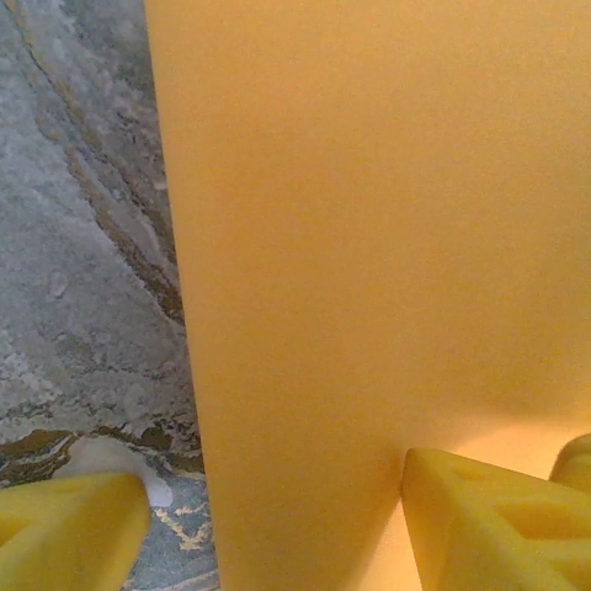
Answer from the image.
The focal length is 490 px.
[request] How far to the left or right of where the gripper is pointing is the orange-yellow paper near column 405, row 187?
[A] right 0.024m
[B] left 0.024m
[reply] [A] right 0.024m
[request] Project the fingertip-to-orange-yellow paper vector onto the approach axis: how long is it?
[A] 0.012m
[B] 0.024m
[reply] [A] 0.012m
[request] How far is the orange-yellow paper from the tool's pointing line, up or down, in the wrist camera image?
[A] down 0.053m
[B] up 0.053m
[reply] [B] up 0.053m
